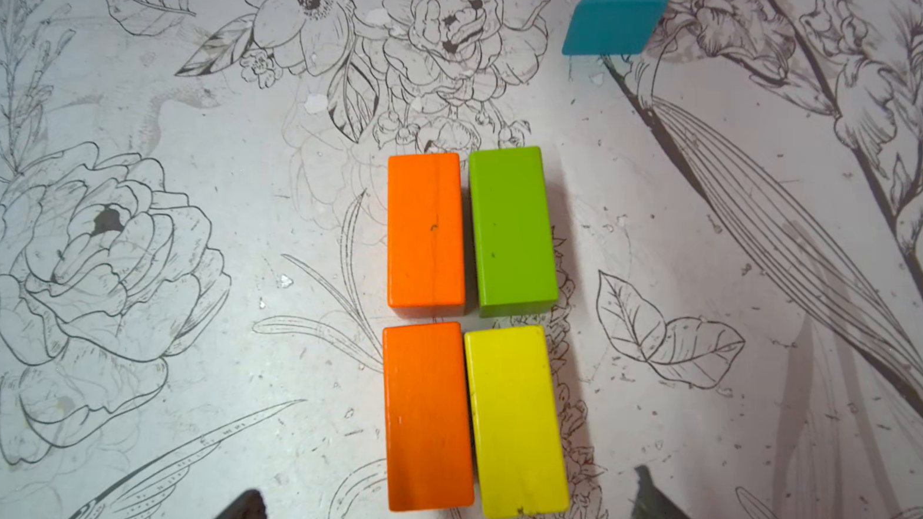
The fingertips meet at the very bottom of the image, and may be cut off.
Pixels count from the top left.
Follow the gripper's pointing line: does it get within 1 inch of the green block near (509, 227)? Answer in JSON.
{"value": false}
How far would the fingers have to move in a straight line to touch the yellow block near (514, 423) in inches? Answer in JSON.
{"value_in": 2.0}
Forward distance along the tool axis, fingertips to the green block near (509, 227) in inches? Answer in JSON.
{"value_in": 3.4}
